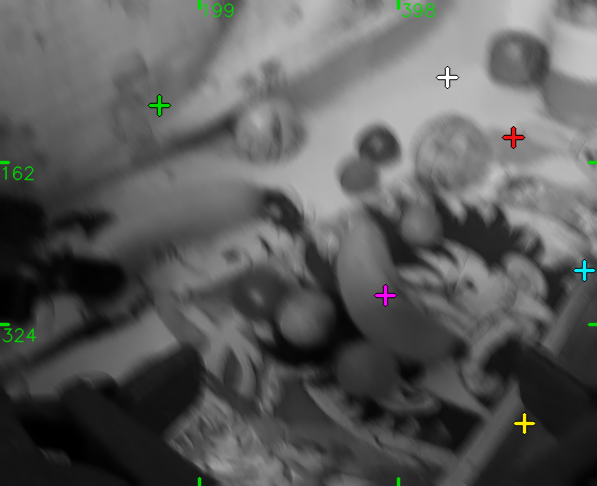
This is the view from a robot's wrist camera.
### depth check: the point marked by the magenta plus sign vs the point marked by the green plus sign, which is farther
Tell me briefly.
the point marked by the green plus sign

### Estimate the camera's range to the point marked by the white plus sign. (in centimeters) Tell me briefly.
The camera is 52.3 cm from the point marked by the white plus sign.

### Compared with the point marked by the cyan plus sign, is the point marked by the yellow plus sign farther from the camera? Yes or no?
No

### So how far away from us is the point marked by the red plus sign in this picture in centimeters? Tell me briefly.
It's 41.8 cm away.

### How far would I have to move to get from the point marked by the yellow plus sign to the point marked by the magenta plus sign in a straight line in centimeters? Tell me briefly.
Approximately 8.8 cm.

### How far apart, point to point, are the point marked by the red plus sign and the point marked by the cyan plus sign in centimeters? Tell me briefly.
About 17.6 cm apart.

